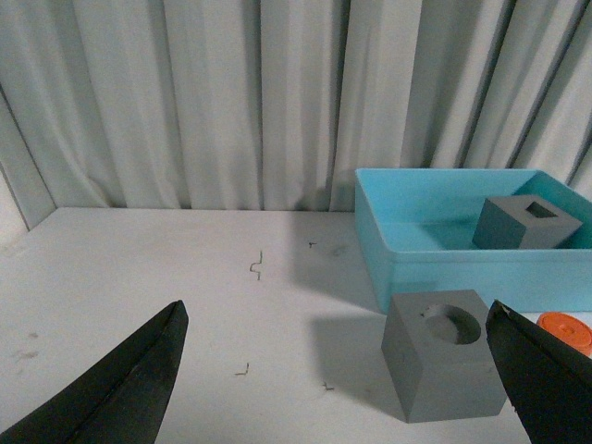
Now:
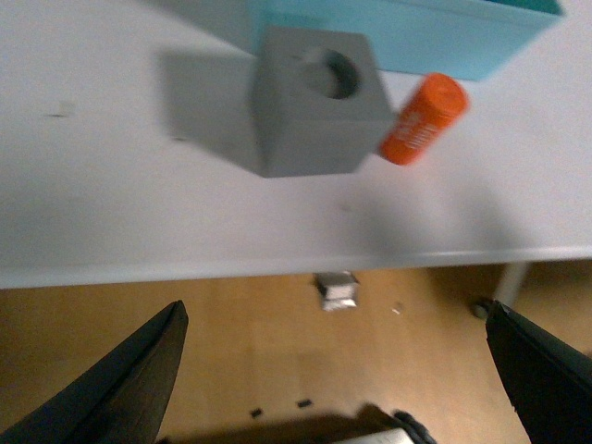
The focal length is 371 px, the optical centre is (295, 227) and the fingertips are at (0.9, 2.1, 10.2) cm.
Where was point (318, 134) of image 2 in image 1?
[451, 377]
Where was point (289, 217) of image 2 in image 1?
out of view
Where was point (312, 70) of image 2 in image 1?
[435, 323]
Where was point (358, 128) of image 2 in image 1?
[487, 368]
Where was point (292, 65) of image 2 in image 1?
[419, 320]
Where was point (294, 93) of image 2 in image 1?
[424, 343]
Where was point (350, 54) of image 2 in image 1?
[463, 306]
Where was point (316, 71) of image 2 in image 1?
[439, 323]
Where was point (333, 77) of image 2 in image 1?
[454, 326]
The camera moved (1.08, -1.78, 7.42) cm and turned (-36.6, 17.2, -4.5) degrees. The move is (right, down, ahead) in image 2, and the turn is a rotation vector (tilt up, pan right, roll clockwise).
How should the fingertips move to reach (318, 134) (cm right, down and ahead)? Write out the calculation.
Match in image 1: (451, 377)
Lens distortion: small
Corrected for the turn = (451, 377) rotated by (36.6, -17.2, 4.5) degrees = (323, 134)
Disparity in x = 323 - 318 = 5 px, too small to triangulate
Depth ≈ 26.9 cm
Right of the camera = (x - centre x) · depth / focal length = (318 - 295) · 26.9 / 371 = 1.7 cm
Down from the camera = (y - centre y) · depth / focal length = (134 - 227) · 26.9 / 371 = -6.7 cm
Offset = (right, down, depth) - fingertips = (1.7, -6.7, 26.9) - (0.9, 2.1, 10.2) = (0.8, -8.8, 16.7) cm
Between the fingers? no
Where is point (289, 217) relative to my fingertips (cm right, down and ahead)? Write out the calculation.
Match in image 1: out of view, so can't triangulate
Depth ≈ 31.2 cm
Right of the camera = (x - centre x) · depth / focal length = (289 - 295) · 31.2 / 371 = -0.5 cm
Down from the camera = (y - centre y) · depth / focal length = (217 - 227) · 31.2 / 371 = -0.8 cm
Offset = (right, down, depth) - fingertips = (-0.5, -0.8, 31.2) - (0.9, 2.1, 10.2) = (-1.4, -2.9, 21.0) cm
Between the fingers? no
